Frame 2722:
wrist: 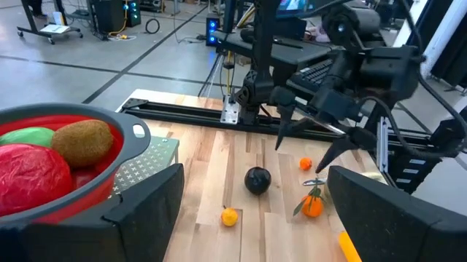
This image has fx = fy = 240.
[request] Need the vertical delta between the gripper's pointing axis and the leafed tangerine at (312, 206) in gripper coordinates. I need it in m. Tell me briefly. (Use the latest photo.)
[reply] That's 0.244 meters down, gripper frame.
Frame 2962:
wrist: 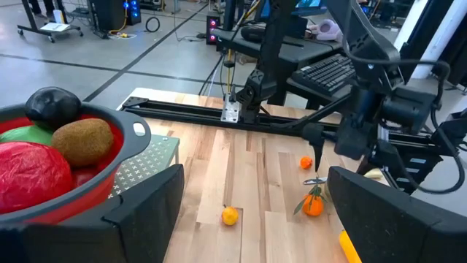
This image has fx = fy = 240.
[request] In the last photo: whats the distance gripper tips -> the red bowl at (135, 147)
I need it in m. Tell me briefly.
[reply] Looks like 0.202 meters.
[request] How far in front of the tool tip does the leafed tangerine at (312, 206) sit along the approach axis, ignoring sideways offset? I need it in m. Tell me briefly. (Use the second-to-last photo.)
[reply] Looks like 0.298 meters.
